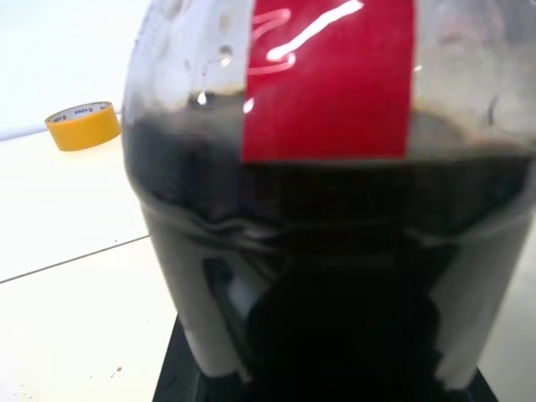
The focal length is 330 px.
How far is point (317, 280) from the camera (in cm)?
8.7
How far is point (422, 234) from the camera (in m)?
0.10
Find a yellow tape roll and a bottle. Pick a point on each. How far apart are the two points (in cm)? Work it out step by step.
Yellow tape roll: at (84, 125), depth ≈ 40.9 cm
Bottle: at (327, 210), depth ≈ 10.1 cm
Offset in the image plane ≈ 27.1 cm
Depth offset = 40.9 - 10.1 = 30.8 cm
Distance = √(offset in the image plane² + depth offset²) = √(27.1² + 30.8²) = 41.0 cm
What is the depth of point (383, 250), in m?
0.09
